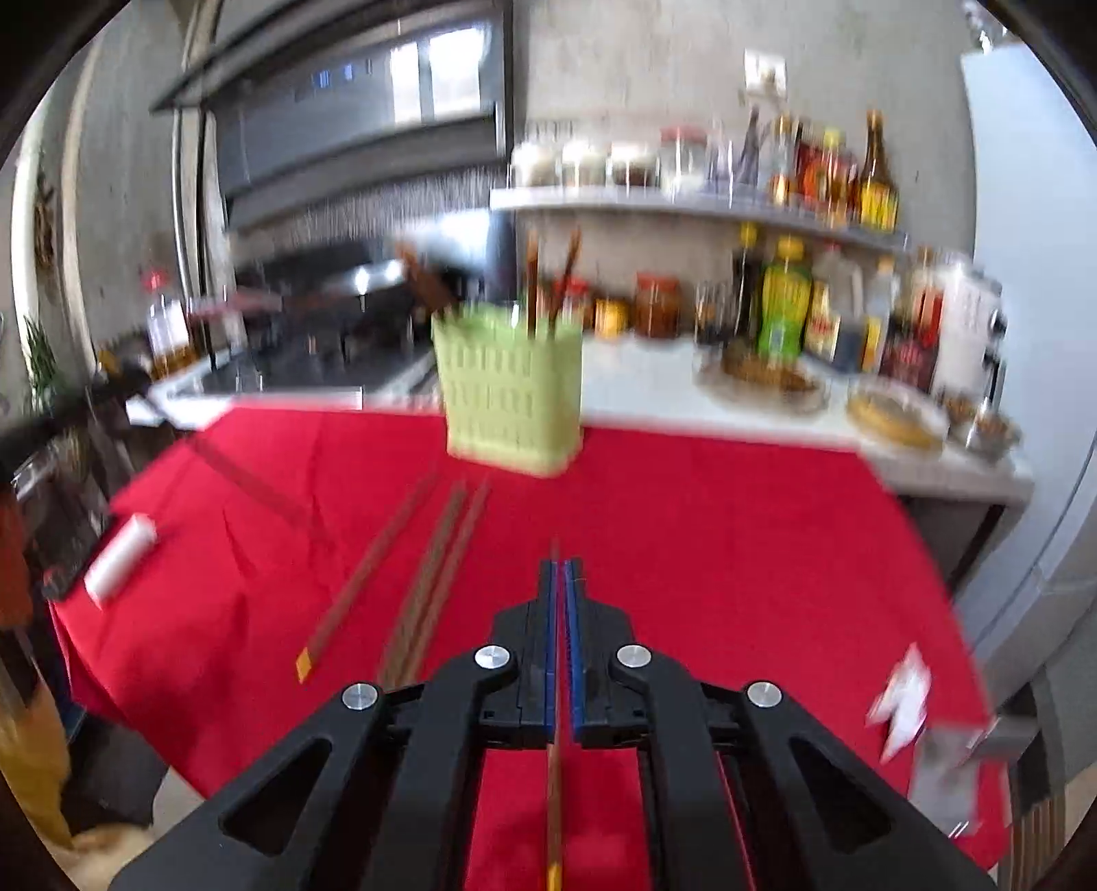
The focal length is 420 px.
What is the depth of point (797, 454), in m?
0.43
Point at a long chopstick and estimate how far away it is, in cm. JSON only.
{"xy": [386, 536], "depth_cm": 33.8}
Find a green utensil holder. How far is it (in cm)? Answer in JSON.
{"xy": [512, 388], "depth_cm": 38.6}
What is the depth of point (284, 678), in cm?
21.5
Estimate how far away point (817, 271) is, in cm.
64.9
